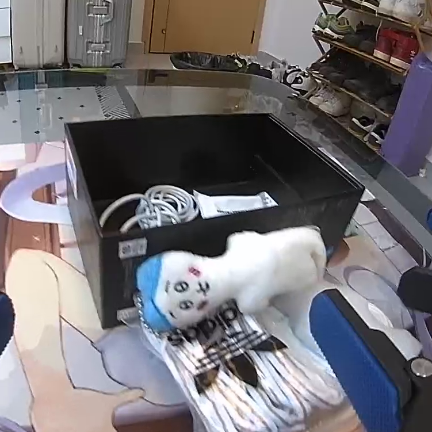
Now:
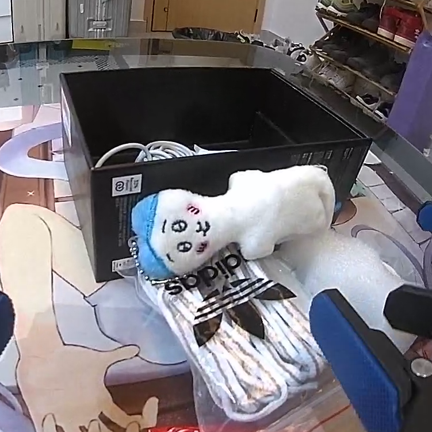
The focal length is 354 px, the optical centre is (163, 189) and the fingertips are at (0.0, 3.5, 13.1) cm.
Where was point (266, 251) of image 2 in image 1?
[261, 306]
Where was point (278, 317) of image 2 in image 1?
[271, 367]
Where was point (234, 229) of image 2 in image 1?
[232, 288]
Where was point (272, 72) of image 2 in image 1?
[270, 117]
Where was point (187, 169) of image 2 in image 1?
[188, 232]
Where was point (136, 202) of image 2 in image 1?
[141, 263]
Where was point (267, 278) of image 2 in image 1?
[261, 330]
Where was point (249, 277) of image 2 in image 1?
[245, 329]
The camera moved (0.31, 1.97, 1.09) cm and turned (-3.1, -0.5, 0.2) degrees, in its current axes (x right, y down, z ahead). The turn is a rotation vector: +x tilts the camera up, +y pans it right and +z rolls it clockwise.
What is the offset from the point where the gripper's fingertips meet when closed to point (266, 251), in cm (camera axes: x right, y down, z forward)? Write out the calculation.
Match in image 1: (261, 306)
Lens distortion: too large to triangulate
Depth: about 14.7 cm
Right of the camera: about 4.4 cm
Down from the camera: about 2.7 cm
From the fingertips = (right, down, depth) - fingertips = (4.4, 2.7, 14.7) - (0.0, 3.5, 13.1) = (4.4, -0.8, 1.6) cm
If I closed now, would that point be between the fingertips? no
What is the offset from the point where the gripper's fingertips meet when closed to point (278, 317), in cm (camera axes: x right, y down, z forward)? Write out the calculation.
Match in image 1: (271, 367)
Lens distortion: too large to triangulate
Depth: about 13.0 cm
Right of the camera: about 4.6 cm
Down from the camera: about 5.1 cm
From the fingertips = (right, down, depth) - fingertips = (4.6, 5.1, 13.0) - (0.0, 3.5, 13.1) = (4.6, 1.6, -0.1) cm
If I closed now, would that point be between the fingertips? maybe
